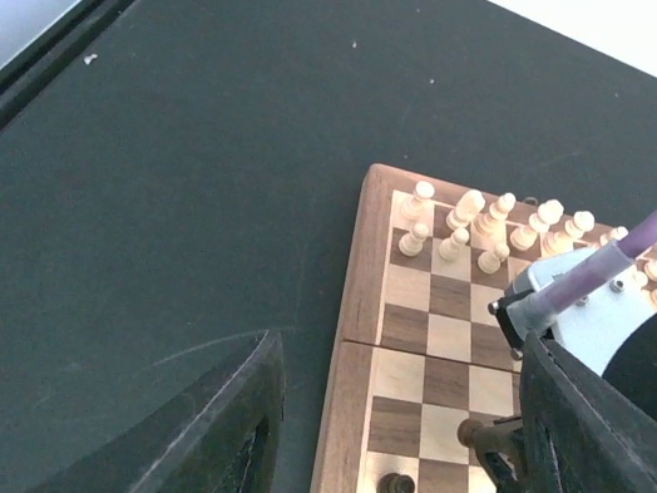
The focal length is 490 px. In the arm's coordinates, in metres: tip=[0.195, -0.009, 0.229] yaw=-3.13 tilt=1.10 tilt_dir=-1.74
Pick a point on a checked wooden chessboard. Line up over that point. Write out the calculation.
Checked wooden chessboard: at (420, 361)
Where the gripper would land: (266, 480)
Offset right in the image: about 0.082 m
Offset up in the image: about 0.067 m
Image right, in the arm's axes = (cos(yaw), sin(yaw)) = (cos(-3.13), sin(-3.13)) = (-1.000, -0.012)
Image up, in the arm's axes = (-sin(yaw), cos(yaw)) = (0.012, -1.000)
Move = offset right * image right + offset up * image up = 0.082 * (-1.000, -0.012) + 0.067 * (0.012, -1.000) = (-0.081, -0.068) m
Goal = tip + move = (0.195, -0.009) + (-0.081, -0.068) = (0.114, -0.077) m
Distance to move = sqrt((-0.081)^2 + (-0.068)^2) = 0.106 m
Lined up to begin with (within 0.02 m)? 0.106 >= 0.02, so no
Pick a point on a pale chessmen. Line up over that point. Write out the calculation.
Pale chessmen: at (470, 203)
Where the gripper would land: (266, 480)
Offset right in the image: about 0.108 m
Offset up in the image: about 0.173 m
Image right, in the arm's axes = (cos(yaw), sin(yaw)) = (cos(-3.13), sin(-3.13)) = (-1.000, -0.012)
Image up, in the arm's axes = (-sin(yaw), cos(yaw)) = (0.012, -1.000)
Move = offset right * image right + offset up * image up = 0.108 * (-1.000, -0.012) + 0.173 * (0.012, -1.000) = (-0.106, -0.174) m
Goal = tip + move = (0.195, -0.009) + (-0.106, -0.174) = (0.089, -0.183) m
Distance to move = sqrt((-0.106)^2 + (-0.174)^2) = 0.204 m
Lined up to begin with (within 0.02 m)? 0.204 >= 0.02, so no
